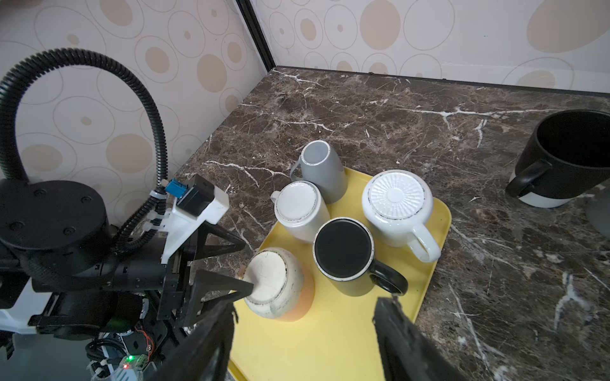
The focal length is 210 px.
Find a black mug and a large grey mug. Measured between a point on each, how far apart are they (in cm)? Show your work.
Black mug: pixel (549, 187), depth ≈ 27.8 cm
Large grey mug: pixel (318, 162), depth ≈ 36.0 cm
Difference across the image ≈ 29.8 cm
Depth difference = 36.0 - 27.8 = 8.2 cm
Straight-line distance = sqrt(difference across the image^2 + depth difference^2) = sqrt(29.8^2 + 8.2^2) = 30.9 cm
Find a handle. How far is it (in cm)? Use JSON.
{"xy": [519, 187], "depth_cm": 27.2}
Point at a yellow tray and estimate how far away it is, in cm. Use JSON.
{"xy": [322, 347], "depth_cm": 30.7}
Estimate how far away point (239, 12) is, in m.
0.70
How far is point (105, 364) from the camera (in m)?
0.39
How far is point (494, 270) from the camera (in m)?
0.29
